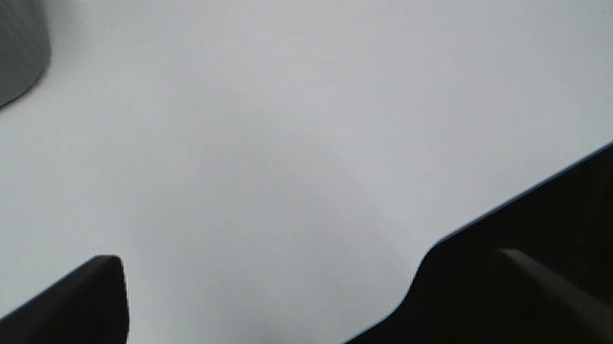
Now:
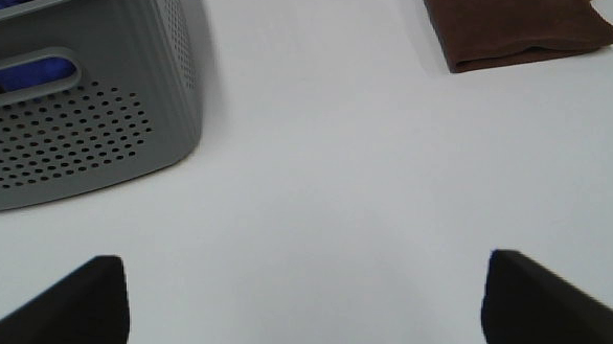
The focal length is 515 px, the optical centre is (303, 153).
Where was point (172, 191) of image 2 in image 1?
[30, 127]
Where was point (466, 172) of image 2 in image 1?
[360, 48]
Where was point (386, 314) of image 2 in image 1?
[299, 218]
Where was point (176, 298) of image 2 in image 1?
[65, 250]
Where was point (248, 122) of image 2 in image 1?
[105, 26]
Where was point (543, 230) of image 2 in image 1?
[443, 99]
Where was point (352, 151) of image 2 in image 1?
[234, 43]
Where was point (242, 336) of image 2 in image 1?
[150, 274]
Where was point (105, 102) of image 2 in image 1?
out of view
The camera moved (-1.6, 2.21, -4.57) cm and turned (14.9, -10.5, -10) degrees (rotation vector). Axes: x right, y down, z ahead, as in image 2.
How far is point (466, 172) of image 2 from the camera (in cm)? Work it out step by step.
Same point in image 1: (360, 48)
Lens distortion: small
With the camera's turn undone = (360, 48) rotated by (-14.9, 10.5, 10) degrees = (463, 202)
Disparity in y = 202 - 172 = 30 px
Pixels from centre = 202 - 153 = 49 px
Depth = (focal length * move down - pixels from centre * move ahead) / disparity = (515 * 2.21 - 49 * (-4.57)) / 30 = (1138.15 - (-223.93)) / 30 = 1362.08 / 30 = 45.4 cm
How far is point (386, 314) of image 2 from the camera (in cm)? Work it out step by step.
Same point in image 1: (299, 218)
Lens distortion: small
With the camera's turn undone = (299, 218) rotated by (-14.9, 10.5, 10) degrees = (373, 371)
Disparity in y = 371 - 314 = 57 px
Pixels from centre = 371 - 153 = 218 px
Depth = (focal length * move down - pixels from centre * move ahead) / disparity = (515 * 2.21 - 218 * (-4.57)) / 57 = (1138.15 - (-996.26)) / 57 = 2134.41 / 57 = 37.4 cm
